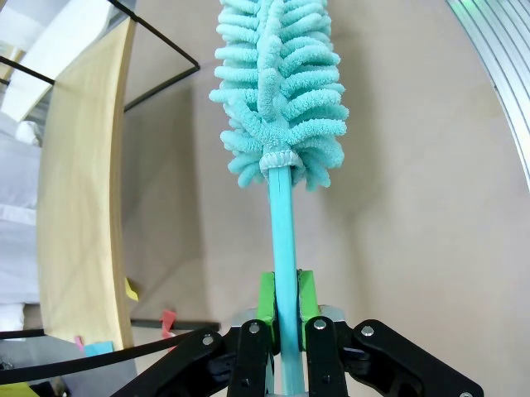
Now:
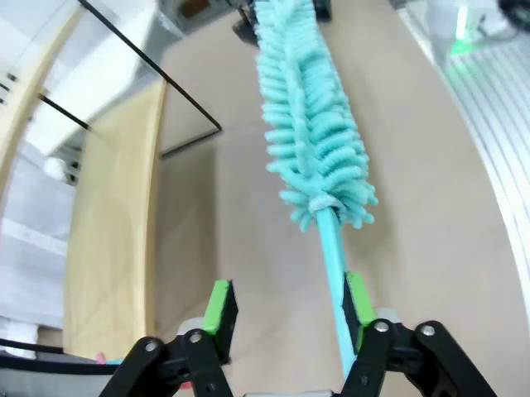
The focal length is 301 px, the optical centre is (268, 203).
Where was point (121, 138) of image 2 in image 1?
[83, 89]
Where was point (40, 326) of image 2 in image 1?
[25, 304]
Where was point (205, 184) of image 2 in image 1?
[183, 130]
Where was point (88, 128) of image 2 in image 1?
[54, 84]
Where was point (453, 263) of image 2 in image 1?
[468, 218]
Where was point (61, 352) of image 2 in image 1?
[43, 334]
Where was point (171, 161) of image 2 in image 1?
[146, 109]
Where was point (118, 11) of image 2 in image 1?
out of view
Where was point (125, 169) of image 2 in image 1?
[87, 123]
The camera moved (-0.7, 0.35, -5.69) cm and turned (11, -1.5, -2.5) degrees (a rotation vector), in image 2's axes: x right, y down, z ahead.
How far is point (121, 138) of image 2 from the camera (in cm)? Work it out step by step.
In image 1: (83, 89)
Lens distortion: too large to triangulate
Estimated depth ≈ 41.2 cm
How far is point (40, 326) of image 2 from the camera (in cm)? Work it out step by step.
In image 1: (25, 304)
Lens distortion: too large to triangulate
Estimated depth ≈ 47.0 cm
